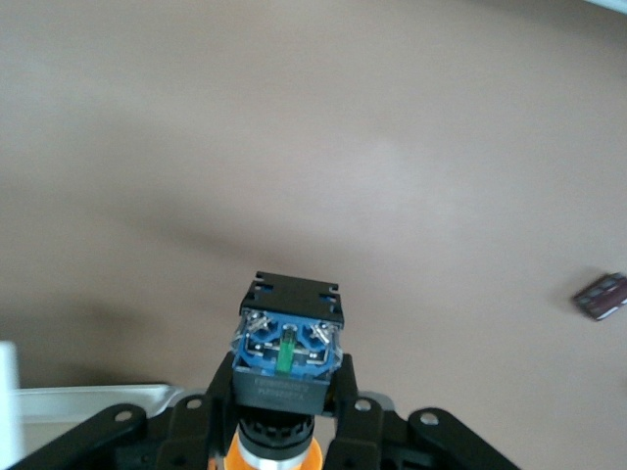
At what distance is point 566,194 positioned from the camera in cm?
41.0

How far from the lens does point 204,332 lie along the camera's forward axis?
44.2 centimetres

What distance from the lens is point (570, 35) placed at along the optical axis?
1.306 ft

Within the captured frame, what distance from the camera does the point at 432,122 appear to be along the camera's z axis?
1.350ft

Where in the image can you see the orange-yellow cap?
(313, 457)

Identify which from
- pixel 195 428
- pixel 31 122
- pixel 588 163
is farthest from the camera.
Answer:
pixel 31 122

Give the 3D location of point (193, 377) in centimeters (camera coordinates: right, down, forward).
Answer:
(-14.5, 16.7, 44.7)

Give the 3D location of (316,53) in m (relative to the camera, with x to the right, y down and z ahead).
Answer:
(0.001, -0.200, 0.412)

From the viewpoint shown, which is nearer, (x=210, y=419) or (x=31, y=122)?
(x=210, y=419)

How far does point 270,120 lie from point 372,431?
37.0 cm

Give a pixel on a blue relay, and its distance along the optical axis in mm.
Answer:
(286, 345), 128 mm

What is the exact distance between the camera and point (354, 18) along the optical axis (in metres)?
0.407

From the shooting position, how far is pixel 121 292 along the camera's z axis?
1.455ft

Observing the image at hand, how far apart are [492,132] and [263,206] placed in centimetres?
26.4

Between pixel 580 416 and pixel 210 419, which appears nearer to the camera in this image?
pixel 210 419

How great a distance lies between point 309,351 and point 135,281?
1.235 feet

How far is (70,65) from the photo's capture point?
0.427 m

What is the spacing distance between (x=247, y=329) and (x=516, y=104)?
1.332 feet

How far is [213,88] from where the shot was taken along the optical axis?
0.421m
